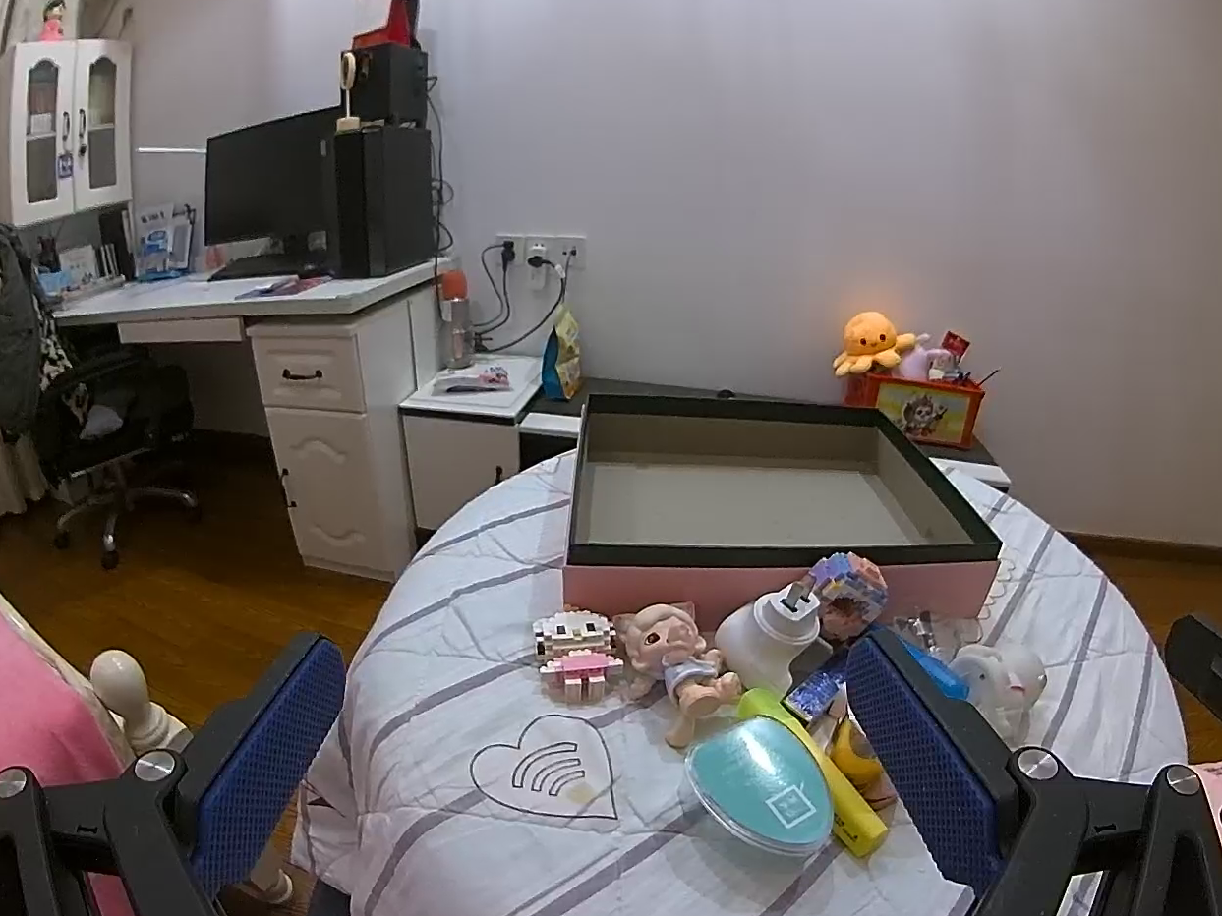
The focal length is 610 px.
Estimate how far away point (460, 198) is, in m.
1.525
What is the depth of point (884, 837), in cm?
20.3
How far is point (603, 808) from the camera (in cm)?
23.5
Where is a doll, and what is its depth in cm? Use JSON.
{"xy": [662, 641], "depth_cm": 29.9}
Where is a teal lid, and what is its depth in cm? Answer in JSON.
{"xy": [754, 774], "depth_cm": 21.3}
